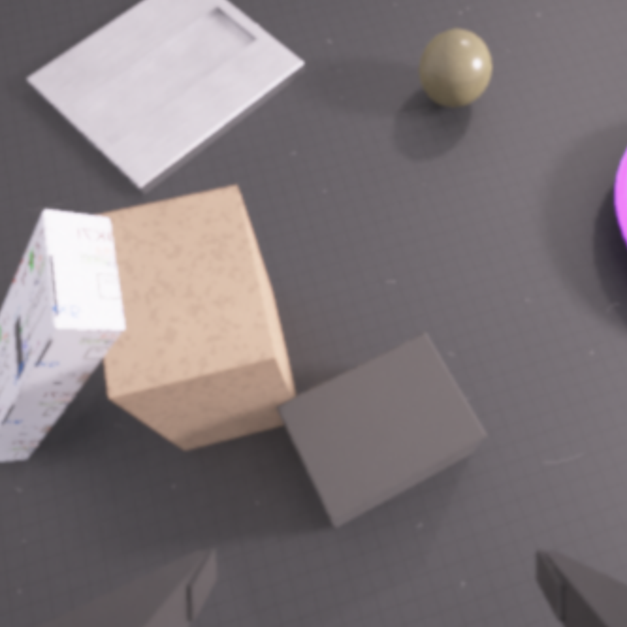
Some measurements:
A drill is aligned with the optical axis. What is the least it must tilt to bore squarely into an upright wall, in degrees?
67 deg.
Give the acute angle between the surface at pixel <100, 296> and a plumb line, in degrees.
53 deg.
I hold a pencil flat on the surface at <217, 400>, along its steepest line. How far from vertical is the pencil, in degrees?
0 deg.
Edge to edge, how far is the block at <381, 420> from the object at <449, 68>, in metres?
0.159 metres.
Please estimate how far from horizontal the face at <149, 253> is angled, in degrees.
0 deg.
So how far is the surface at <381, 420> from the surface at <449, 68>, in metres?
0.210 metres.
